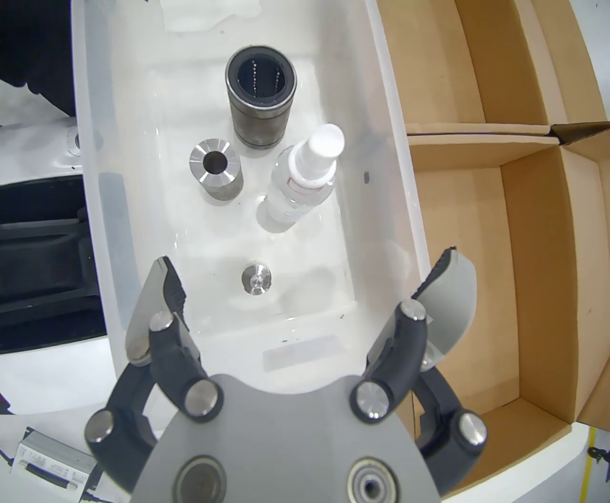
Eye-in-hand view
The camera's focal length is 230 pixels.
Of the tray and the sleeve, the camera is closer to the tray.
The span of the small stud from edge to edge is 3 cm.
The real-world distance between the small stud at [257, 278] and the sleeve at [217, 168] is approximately 10 cm.
